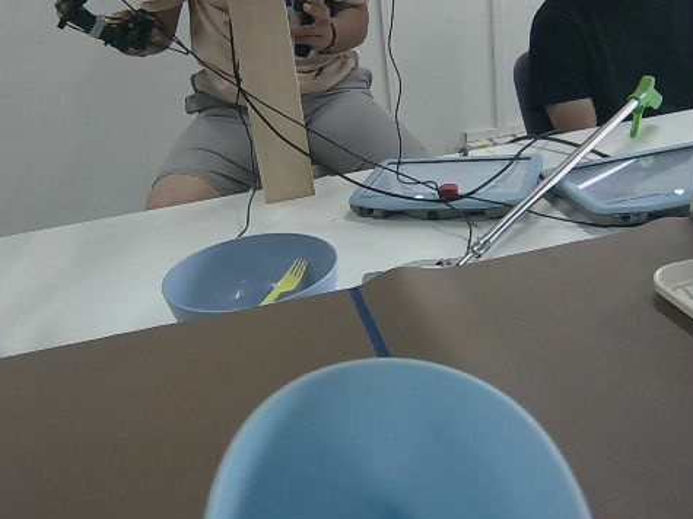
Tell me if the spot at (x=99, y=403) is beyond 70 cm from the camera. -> Nope.
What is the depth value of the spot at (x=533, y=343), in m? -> Approximately 0.540 m.
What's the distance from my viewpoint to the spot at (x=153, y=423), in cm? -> Approximately 50.9 cm.
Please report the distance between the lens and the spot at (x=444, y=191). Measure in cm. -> Approximately 104.7 cm.
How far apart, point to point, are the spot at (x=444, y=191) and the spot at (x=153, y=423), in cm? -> Approximately 65.4 cm.
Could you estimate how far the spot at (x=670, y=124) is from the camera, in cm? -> Approximately 136.0 cm.
